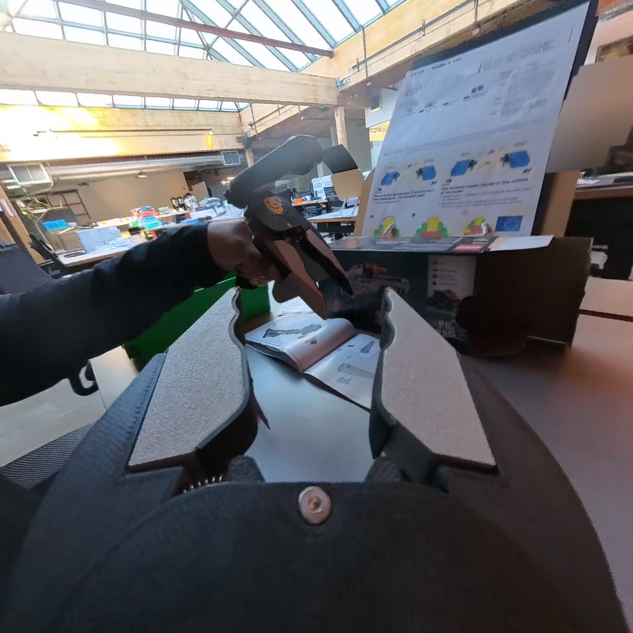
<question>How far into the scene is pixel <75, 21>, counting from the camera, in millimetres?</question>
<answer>3983 millimetres</answer>
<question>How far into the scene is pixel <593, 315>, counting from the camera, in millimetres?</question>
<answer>421 millimetres</answer>
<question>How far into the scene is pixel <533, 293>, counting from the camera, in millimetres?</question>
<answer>337 millimetres</answer>
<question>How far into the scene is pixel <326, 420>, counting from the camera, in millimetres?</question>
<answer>310 millimetres</answer>
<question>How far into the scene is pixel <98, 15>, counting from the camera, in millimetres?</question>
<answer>4103 millimetres</answer>
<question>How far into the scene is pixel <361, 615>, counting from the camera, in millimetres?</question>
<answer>39 millimetres</answer>
